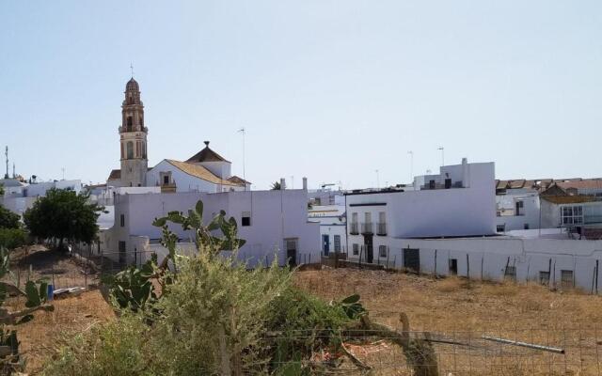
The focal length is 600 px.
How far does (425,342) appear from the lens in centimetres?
795

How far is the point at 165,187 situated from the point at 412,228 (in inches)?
754

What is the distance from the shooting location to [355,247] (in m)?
37.6

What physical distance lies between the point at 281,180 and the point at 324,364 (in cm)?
3230

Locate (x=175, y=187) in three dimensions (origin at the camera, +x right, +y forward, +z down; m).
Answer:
(-9.21, 43.97, -0.03)

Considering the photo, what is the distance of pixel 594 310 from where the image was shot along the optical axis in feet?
48.5

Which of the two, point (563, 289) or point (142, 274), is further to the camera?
point (563, 289)

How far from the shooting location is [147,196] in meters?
32.8

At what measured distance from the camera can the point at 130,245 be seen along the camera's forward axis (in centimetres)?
3200

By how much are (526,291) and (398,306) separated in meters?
4.97

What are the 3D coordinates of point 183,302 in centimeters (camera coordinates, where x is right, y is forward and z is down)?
(-90, 461, 88)

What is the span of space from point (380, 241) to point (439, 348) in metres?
25.5

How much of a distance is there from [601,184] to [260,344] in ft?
168

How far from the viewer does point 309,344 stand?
26.0 feet

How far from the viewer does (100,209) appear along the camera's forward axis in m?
34.8

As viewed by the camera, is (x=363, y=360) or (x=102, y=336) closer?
(x=102, y=336)

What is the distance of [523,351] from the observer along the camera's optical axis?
920 cm

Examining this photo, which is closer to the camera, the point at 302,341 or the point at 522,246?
the point at 302,341

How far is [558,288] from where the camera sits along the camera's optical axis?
66.4 ft

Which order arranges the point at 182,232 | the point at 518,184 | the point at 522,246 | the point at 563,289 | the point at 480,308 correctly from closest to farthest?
the point at 480,308 < the point at 563,289 < the point at 522,246 < the point at 182,232 < the point at 518,184

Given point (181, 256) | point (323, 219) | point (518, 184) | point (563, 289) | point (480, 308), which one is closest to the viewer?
point (181, 256)

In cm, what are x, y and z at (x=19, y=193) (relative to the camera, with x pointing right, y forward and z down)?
(-2684, 5709, 49)

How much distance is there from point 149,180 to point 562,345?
139 feet
